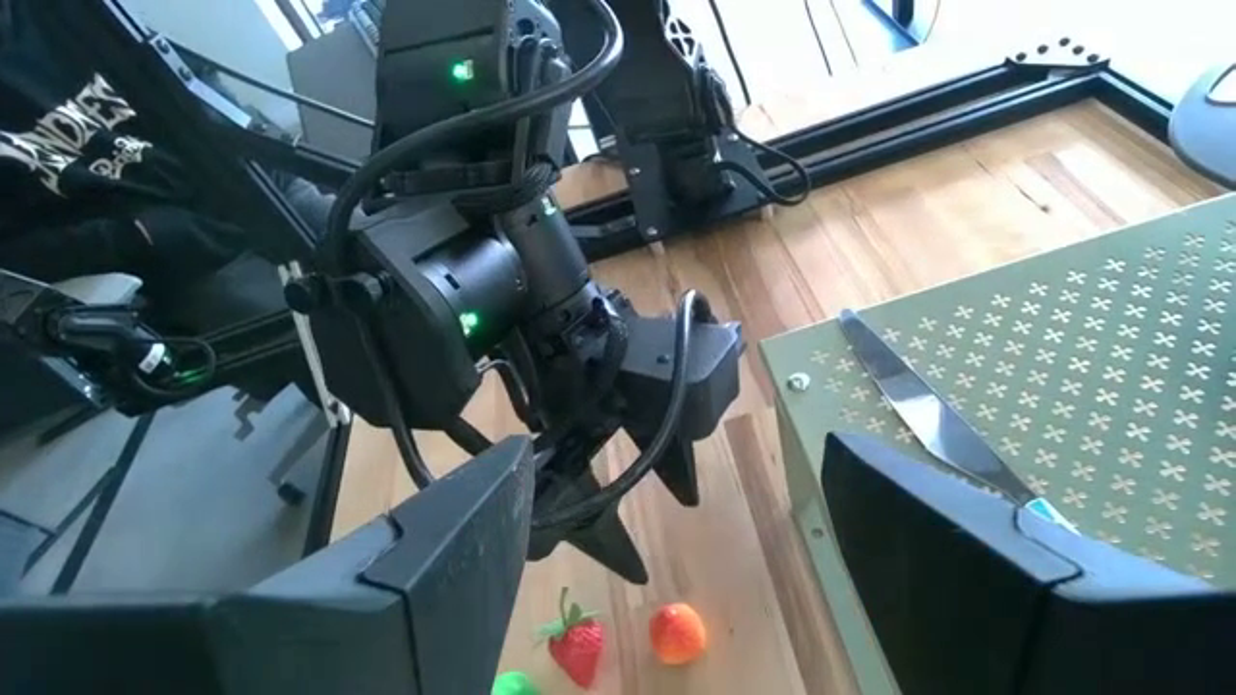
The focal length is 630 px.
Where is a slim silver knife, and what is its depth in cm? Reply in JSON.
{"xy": [955, 443], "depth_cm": 22.9}
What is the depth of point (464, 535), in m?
0.071
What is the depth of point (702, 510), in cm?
40.8
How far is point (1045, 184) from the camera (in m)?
0.509
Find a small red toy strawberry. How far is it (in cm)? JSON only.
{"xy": [576, 636], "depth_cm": 35.2}
